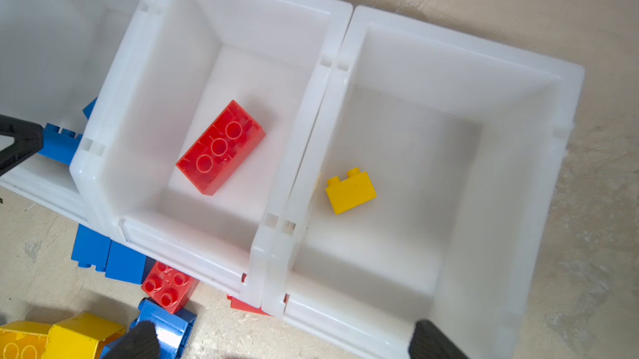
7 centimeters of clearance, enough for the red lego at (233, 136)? Yes.
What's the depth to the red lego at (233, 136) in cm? 23.4 centimeters.
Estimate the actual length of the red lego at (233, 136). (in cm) 6.4 centimeters.
